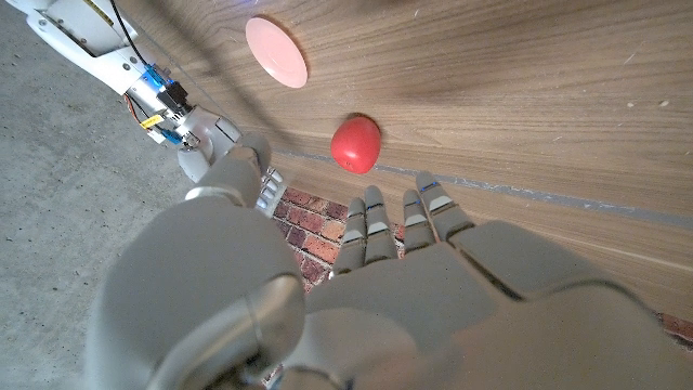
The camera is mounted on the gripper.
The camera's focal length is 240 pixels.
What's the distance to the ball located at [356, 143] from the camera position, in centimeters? Close to 34 centimeters.
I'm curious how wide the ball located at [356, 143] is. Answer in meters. I'd put it at 0.07 meters.
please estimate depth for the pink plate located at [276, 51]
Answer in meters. I'd say 0.34 meters.
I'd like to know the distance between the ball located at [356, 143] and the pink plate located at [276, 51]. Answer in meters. They're about 0.16 meters apart.
